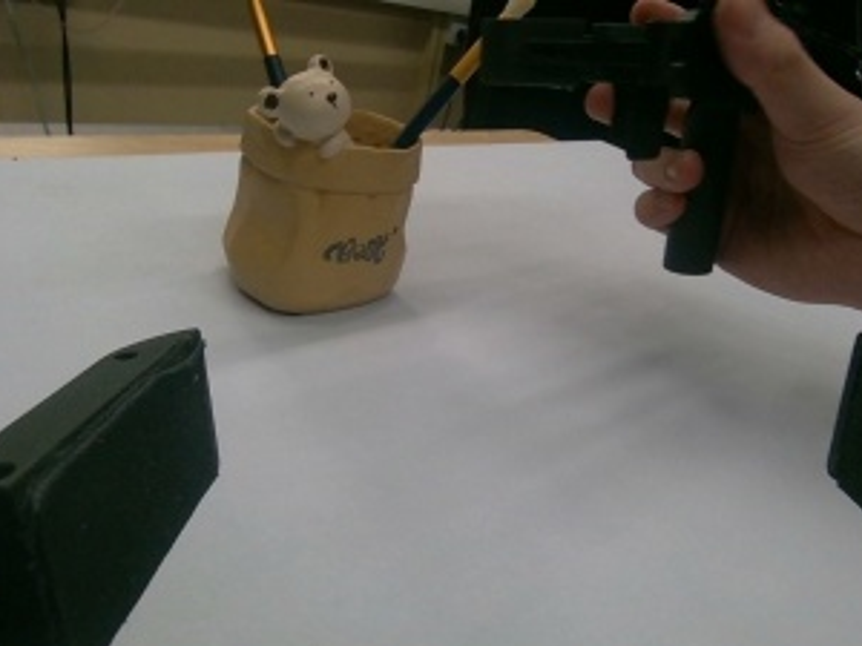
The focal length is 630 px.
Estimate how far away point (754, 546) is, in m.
0.220
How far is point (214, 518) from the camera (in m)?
0.180
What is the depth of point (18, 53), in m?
1.272
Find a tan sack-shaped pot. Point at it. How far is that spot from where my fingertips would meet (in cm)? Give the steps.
Where the fingertips would meet: at (511, 355), depth ≈ 11.2 cm
Tan sack-shaped pot: at (314, 233), depth ≈ 26.0 cm
Forward = object depth − fingertip depth = 26.0 − 11.2 = 14.8 cm
Right of the fingertips ≈ -6.9 cm
Down from the fingertips ≈ -4.8 cm
Total distance = √(forward² + right² + down²) = √(14.8² + (-6.9)² + (-4.8)²) = 17.0 cm
